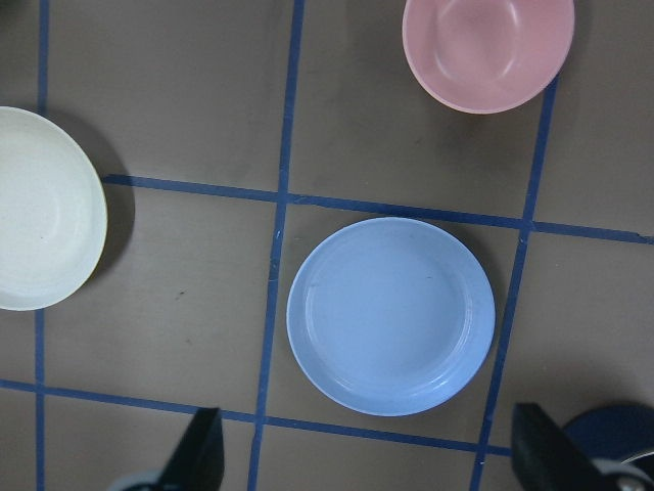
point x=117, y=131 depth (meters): 0.467
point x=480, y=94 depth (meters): 0.416
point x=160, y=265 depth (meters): 0.488
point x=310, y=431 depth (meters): 0.512
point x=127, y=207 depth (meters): 0.479
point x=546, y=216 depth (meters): 0.456
